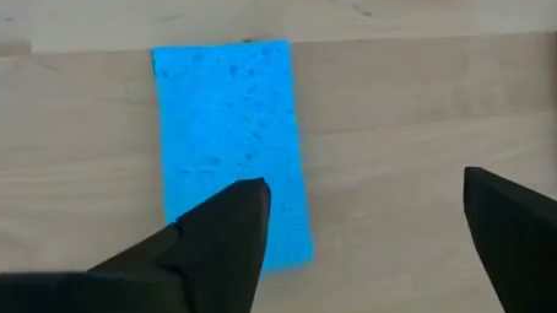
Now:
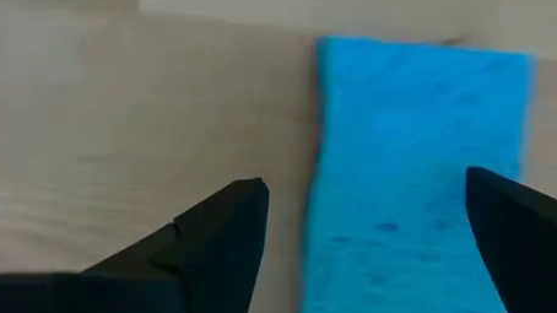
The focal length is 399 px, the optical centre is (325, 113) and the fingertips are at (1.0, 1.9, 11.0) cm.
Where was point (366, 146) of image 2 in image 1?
[189, 113]
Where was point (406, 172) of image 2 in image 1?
[219, 126]
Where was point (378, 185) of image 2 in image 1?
[202, 137]
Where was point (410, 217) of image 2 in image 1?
[227, 153]
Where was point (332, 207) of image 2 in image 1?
[173, 154]
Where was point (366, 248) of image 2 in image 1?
[201, 175]
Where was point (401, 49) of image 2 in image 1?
[202, 49]
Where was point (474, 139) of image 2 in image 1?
[261, 99]
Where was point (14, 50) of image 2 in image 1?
out of view
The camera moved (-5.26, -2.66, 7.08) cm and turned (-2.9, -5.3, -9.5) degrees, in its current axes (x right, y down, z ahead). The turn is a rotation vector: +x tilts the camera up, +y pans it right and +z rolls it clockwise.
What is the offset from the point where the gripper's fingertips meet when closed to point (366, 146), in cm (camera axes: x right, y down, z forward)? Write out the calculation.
Match in image 1: (189, 113)
Lens distortion: small
With the camera's turn undone = (189, 113) rotated by (2.9, 5.3, 9.5) degrees = (232, 74)
Shift in x = 232 - 366 = -134 px
Pixels from centre = 232 - 325 = -93 px
Depth = (focal length · move right - pixels from centre · move ahead) / shift = (399 · (-5.26) - (-93) · 7.08) / (-134) = (-2098.74 - (-658.44)) / (-134) = -1440.3 / (-134) = 10.7 cm
Right of the camera = (x - centre x) · depth / focal length = (366 - 325) · 10.7 / 399 = 1.1 cm
Down from the camera = (y - centre y) · depth / focal length = (146 - 113) · 10.7 / 399 = 0.9 cm
Offset = (right, down, depth) - fingertips = (1.1, 0.9, 10.7) - (1.0, 1.9, 11.0) = (0.1, -1.0, -0.3) cm
If I closed now, would that point be between the fingertips? maybe
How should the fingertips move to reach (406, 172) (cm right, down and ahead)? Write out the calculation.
Match in image 1: (219, 126)
Lens distortion: small
With the camera's turn undone = (219, 126) rotated by (2.9, 5.3, 9.5) degrees = (258, 92)
Shift in x = 258 - 406 = -148 px
Pixels from centre = 258 - 325 = -67 px
Depth = (focal length · move right - pixels from centre · move ahead) / shift = (399 · (-5.26) - (-67) · 7.08) / (-148) = (-2098.74 - (-474.36)) / (-148) = -1624.38 / (-148) = 11.0 cm
Right of the camera = (x - centre x) · depth / focal length = (406 - 325) · 11.0 / 399 = 2.2 cm
Down from the camera = (y - centre y) · depth / focal length = (172 - 113) · 11.0 / 399 = 1.6 cm
Offset = (right, down, depth) - fingertips = (2.2, 1.6, 11.0) - (1.0, 1.9, 11.0) = (1.2, -0.3, 0.0) cm
If I closed now, would that point be between the fingertips? yes
